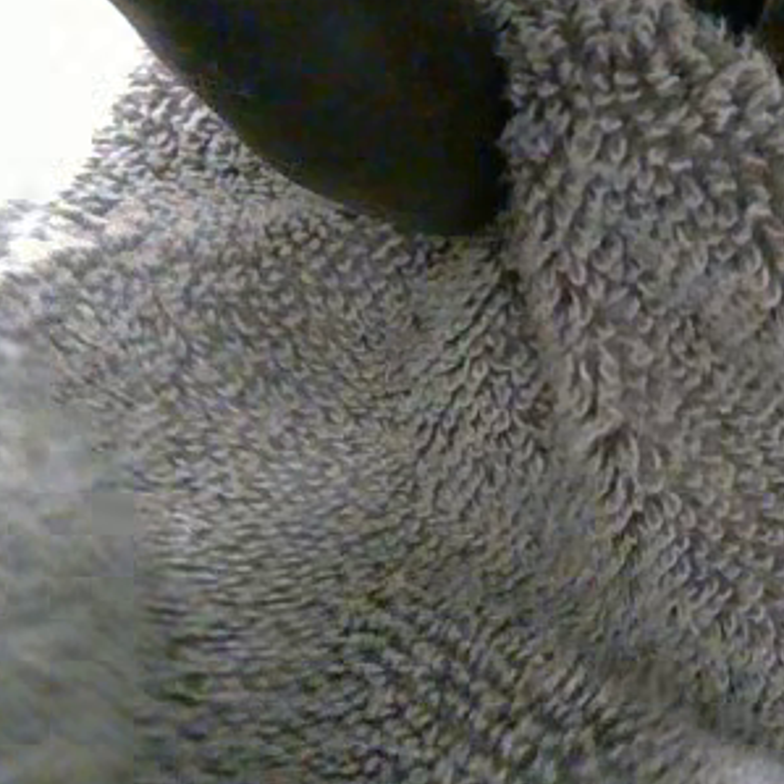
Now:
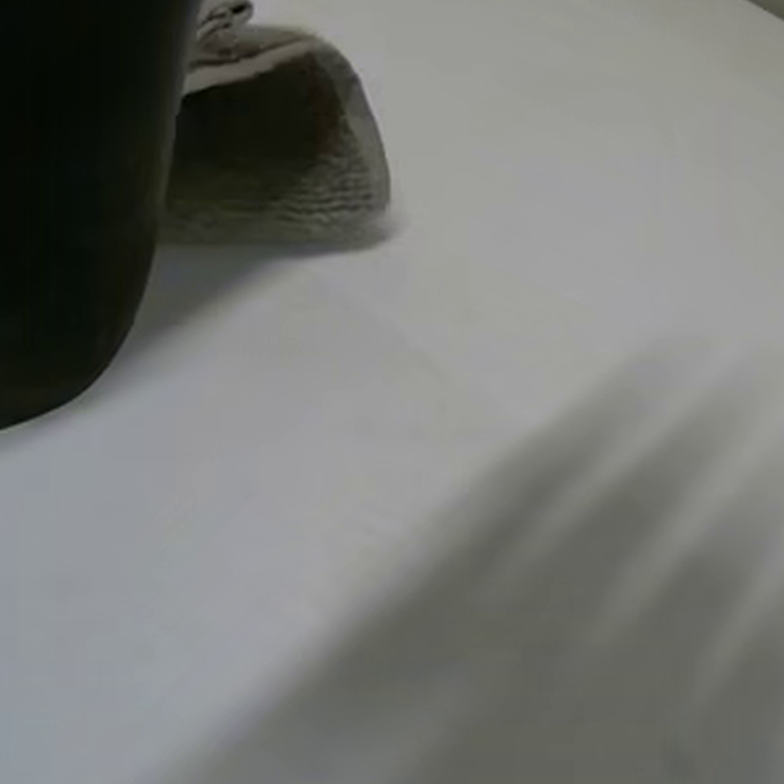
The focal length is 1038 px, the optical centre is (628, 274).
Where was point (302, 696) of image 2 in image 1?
out of view
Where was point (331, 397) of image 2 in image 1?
out of view
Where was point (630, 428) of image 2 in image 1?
out of view
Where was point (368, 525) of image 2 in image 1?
out of view
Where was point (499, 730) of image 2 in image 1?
out of view
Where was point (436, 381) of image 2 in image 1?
out of view
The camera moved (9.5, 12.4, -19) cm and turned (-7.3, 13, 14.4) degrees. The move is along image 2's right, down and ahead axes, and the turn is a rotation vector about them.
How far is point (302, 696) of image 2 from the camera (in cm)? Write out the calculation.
Match in image 1: out of view, so can't triangulate
Depth by eye: about 18.8 cm
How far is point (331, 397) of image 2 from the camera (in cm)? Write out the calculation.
Match in image 1: out of view, so can't triangulate
Depth by eye: about 25.3 cm
